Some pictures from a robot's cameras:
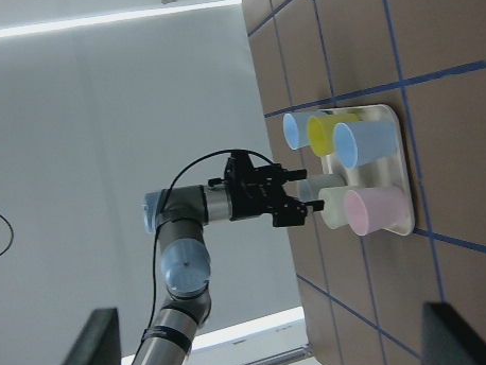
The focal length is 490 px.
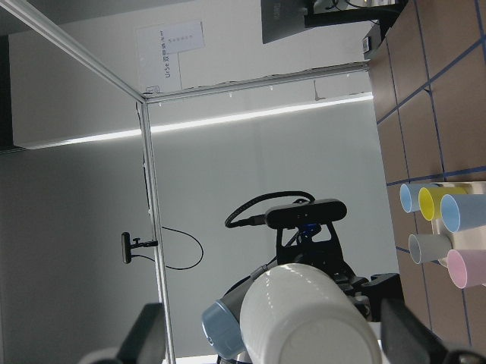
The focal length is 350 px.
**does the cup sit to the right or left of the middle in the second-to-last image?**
right

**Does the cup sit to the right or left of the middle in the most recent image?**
right

